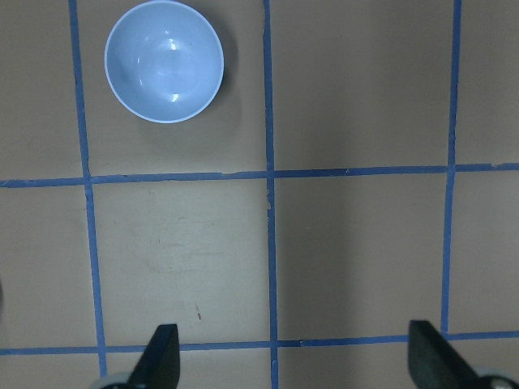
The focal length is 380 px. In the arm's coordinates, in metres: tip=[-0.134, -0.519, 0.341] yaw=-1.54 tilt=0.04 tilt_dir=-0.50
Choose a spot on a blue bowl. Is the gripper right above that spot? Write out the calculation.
Blue bowl: pixel (163, 50)
Where the gripper would land: (267, 218)
Error right in the image ≈ -0.125 m
Error up in the image ≈ 0.217 m
Image right, in the arm's axes = (cos(yaw), sin(yaw)) = (cos(-1.54), sin(-1.54)) = (0.031, -1.000)
Image up, in the arm's axes = (-sin(yaw), cos(yaw)) = (1.000, 0.031)
Move = error right · image right + error up · image up = -0.125 · (0.031, -1.000) + 0.217 · (1.000, 0.031) = (0.213, 0.132) m
Goal = tip + move = (-0.134, -0.519) + (0.213, 0.132) = (0.079, -0.387) m
Length of the move = √(0.213² + 0.132²) = 0.251 m
Lined up (within 0.02 m)? 0.251 ≥ 0.02, so no
